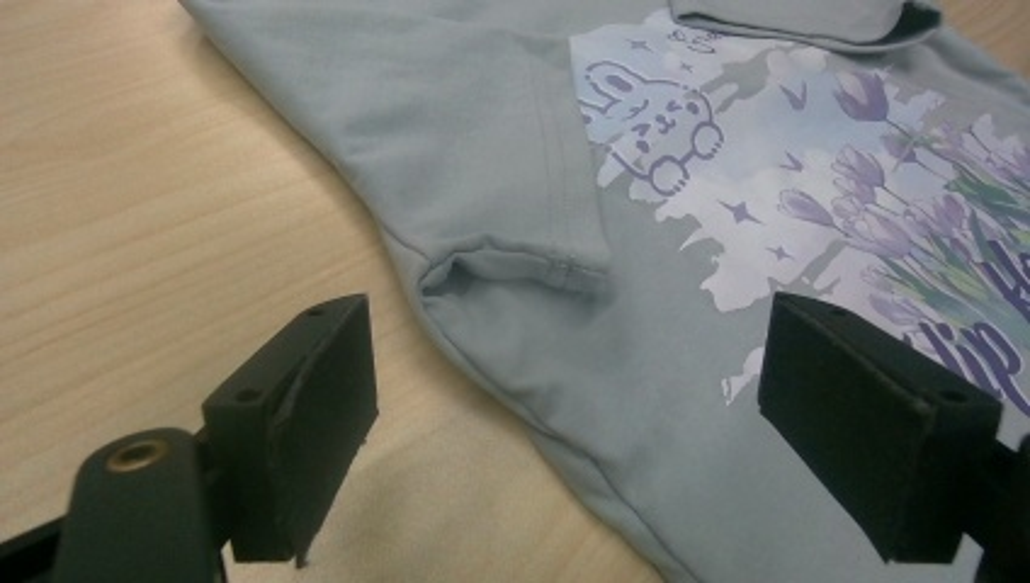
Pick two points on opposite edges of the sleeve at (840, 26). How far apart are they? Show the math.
Actual size ≈ 12.7 cm
Opposite edges: (686, 26), (938, 26)
Size in the image = 938 - 686 = 252 px
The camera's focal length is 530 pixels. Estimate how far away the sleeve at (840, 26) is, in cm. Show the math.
Depth = focal length × actual size / size in the image = 530 × 12.7 / 252 = 26.7 cm
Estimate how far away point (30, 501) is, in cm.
11.6
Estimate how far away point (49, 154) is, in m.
0.166
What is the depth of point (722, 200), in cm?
20.3
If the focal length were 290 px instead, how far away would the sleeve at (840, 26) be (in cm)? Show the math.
Depth = focal length × actual size / size in the image = 290 × 12.7 / 252 = 14.6 cm
